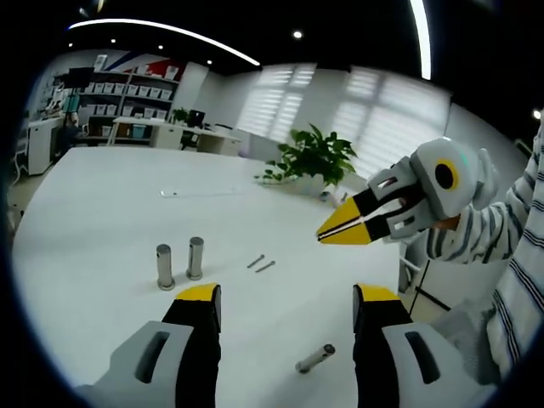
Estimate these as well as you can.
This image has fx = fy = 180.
The spot at (288, 126) has a depth from the camera of 302.5 centimeters.
Of the spot at (230, 284) and the spot at (184, 232), the one with the larger depth is the spot at (184, 232).
Of the pair the spot at (140, 220) and the spot at (283, 240), the one farther out is the spot at (283, 240).
In terms of distance to the camera, between the spot at (405, 162) and the spot at (265, 257) the larger belongs to the spot at (265, 257).
The distance of the spot at (288, 126) from the spot at (184, 232) is about 313.0 centimeters.
